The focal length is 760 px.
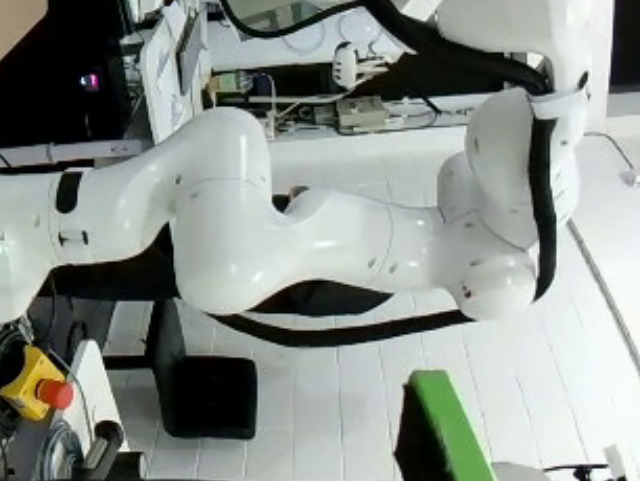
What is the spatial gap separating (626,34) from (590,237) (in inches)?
68.20

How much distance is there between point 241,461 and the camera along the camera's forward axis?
2.875m

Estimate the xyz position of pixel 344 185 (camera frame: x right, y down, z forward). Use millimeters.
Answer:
(144, -322, 4436)

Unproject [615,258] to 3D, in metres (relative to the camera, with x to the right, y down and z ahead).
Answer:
(1.538, 0.108, 3.729)

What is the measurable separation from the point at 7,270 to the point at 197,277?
0.238m

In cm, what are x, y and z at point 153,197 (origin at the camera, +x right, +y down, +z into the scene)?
(-18.0, -4.6, 80.6)

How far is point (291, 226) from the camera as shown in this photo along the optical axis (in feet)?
2.562

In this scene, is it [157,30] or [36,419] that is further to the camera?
[157,30]

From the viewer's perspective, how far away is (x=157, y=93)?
1939 millimetres

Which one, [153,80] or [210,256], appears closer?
[210,256]

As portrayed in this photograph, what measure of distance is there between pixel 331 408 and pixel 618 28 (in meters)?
3.288

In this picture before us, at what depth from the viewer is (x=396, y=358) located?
3.303 m

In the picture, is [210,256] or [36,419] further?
[36,419]

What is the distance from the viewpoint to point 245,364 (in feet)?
9.972

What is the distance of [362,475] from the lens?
2806 millimetres

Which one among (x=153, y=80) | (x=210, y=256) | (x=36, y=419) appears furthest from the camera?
(x=153, y=80)

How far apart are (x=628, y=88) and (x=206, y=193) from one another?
4871 mm

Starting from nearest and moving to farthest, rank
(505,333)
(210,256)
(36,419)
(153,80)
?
1. (210,256)
2. (36,419)
3. (153,80)
4. (505,333)

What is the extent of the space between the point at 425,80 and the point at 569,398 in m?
2.587

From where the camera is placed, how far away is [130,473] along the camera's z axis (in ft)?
4.042

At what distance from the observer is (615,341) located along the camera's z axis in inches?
128.44

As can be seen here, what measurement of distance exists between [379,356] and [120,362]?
1.123m

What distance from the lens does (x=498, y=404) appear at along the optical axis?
9.981 feet
